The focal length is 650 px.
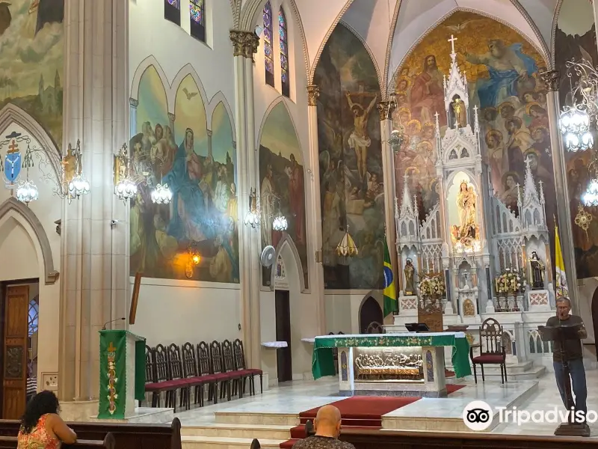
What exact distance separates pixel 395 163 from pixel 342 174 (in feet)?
6.40

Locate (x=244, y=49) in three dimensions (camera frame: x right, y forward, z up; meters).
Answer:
(-1.32, 15.69, 4.20)

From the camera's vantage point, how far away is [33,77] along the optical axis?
456 inches

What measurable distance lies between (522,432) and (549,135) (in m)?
12.9

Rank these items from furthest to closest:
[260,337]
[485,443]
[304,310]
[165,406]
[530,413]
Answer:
[304,310] → [260,337] → [165,406] → [530,413] → [485,443]

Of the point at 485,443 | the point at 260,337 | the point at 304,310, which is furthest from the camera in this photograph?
the point at 304,310

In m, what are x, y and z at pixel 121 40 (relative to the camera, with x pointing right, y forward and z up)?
(-3.09, 11.32, 3.21)

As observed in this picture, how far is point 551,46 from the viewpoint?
19.3 m

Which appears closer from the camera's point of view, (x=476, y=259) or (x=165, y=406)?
(x=165, y=406)

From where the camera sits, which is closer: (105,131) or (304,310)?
(105,131)

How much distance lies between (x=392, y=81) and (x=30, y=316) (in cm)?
1321

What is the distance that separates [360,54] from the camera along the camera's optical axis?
21.0 meters

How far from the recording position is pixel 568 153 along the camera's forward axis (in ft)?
61.5

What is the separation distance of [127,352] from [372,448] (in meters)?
5.02

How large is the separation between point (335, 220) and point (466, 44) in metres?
7.17

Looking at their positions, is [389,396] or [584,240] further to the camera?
[584,240]

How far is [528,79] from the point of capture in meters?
20.0

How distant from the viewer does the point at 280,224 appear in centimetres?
1648

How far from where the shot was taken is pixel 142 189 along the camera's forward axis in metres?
11.9

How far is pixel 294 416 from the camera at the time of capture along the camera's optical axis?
9.98 metres

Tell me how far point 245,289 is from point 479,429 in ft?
23.6

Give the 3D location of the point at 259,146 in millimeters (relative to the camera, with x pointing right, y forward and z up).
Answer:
(-1001, 16306, 1955)

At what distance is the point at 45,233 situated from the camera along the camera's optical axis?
1121cm
